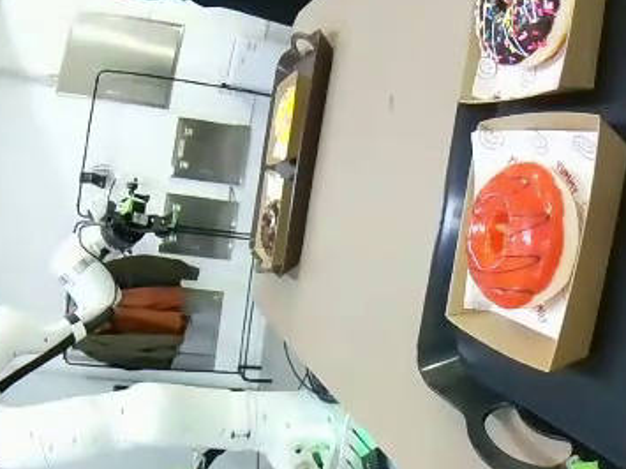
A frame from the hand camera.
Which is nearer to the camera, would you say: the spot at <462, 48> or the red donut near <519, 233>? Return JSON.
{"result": "red donut near <519, 233>"}
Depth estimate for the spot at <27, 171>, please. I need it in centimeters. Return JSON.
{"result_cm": 405.9}
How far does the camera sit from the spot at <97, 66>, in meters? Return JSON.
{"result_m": 4.091}
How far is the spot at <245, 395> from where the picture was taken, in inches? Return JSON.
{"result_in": 43.9}
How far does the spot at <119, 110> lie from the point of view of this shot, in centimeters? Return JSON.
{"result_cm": 416.5}
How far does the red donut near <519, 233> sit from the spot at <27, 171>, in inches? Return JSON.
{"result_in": 167.2}
